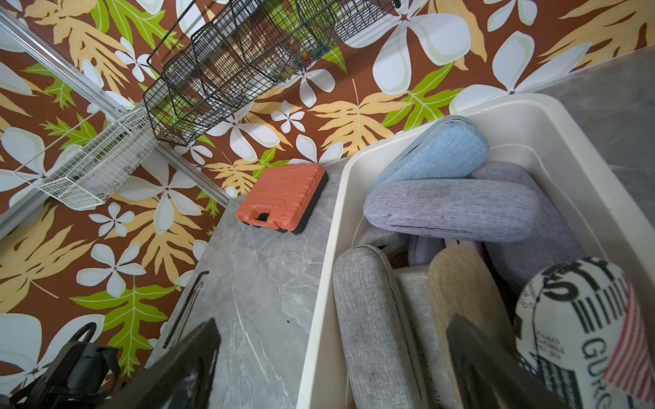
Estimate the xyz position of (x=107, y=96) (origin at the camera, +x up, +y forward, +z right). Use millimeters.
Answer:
(299, 685, -654)

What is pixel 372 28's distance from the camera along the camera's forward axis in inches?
17.73

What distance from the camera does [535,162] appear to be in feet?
0.823

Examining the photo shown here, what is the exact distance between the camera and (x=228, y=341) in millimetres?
506

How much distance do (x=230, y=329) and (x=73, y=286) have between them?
43.2 centimetres

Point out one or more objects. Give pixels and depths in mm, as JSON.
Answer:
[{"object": "tub", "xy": [329, 247], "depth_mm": 263}]

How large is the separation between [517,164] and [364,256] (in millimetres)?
219

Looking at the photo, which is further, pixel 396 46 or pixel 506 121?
pixel 396 46

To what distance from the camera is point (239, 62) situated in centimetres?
53.5

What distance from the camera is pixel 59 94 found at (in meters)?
0.619

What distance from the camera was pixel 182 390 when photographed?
3.07 inches

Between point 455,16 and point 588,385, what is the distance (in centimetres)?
51.0

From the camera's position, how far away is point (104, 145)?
2.137ft

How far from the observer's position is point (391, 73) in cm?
50.4

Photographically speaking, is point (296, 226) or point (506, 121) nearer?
point (506, 121)

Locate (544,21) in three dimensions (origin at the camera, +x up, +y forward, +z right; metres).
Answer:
(0.295, 0.396, 0.377)

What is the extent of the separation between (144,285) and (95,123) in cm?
47.1

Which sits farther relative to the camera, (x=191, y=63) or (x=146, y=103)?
(x=146, y=103)
